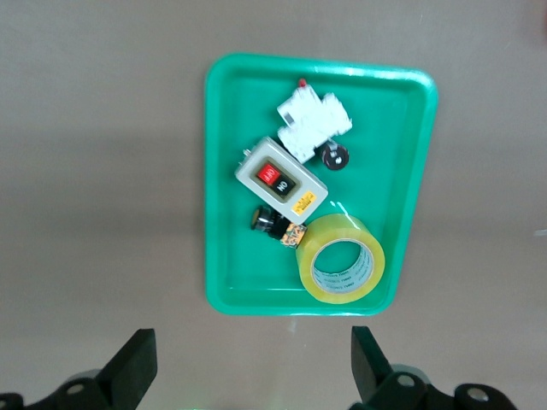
> vertical offset of the green tray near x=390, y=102 from the tool axis in the gripper's frame (centimeters)? No need to be exact. Leave out the unit. Positive means up.
17
> Project the fingertip-to-tape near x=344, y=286 vector onto the approach axis: how long is it (centimeters)? No need to be exact. Leave out the unit.
28
> How far laterally do the gripper fingers have to travel to be aligned with the green tray (centimeters)? No need to be exact. Leave out the unit. Use signs: + is right.
15
> Would a 40 cm advance of the TCP along its approach vector fall short of the green tray?
no
> I need to center on the tape. Shift left or right?
right
